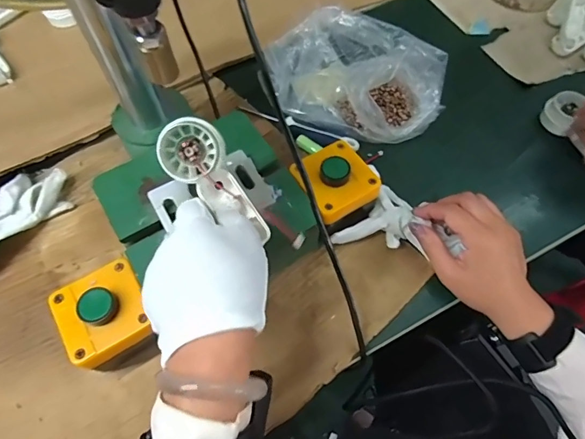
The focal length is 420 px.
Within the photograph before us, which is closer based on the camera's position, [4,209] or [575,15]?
[4,209]

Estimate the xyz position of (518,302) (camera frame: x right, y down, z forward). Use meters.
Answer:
(0.201, 0.073, 0.362)

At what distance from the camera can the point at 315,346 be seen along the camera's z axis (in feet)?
1.258

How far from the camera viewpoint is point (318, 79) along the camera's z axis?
521 mm

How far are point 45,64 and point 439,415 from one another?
62.6 cm

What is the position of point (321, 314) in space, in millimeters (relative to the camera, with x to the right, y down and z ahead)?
(28, 90, 393)

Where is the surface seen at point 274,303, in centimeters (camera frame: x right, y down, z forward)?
(-1.7, 8.2, 41.1)

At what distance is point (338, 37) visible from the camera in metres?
0.511

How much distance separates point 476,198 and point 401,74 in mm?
184

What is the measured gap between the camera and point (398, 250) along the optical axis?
0.423 m

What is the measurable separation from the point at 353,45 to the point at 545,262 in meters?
0.831

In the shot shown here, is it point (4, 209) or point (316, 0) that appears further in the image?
point (316, 0)

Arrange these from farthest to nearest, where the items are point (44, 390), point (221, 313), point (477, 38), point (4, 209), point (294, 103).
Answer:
point (477, 38), point (294, 103), point (4, 209), point (44, 390), point (221, 313)

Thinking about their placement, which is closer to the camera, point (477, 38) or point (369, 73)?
point (369, 73)

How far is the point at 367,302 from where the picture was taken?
0.395m

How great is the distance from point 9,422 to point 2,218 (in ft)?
0.603

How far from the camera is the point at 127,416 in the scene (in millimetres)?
356

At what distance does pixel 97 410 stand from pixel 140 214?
0.555 ft

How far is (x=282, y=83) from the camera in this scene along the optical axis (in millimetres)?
494

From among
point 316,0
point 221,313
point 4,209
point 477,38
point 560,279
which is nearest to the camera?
point 221,313

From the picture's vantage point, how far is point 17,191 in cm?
43.2

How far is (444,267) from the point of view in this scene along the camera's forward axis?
386mm

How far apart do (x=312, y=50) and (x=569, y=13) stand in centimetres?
34.9
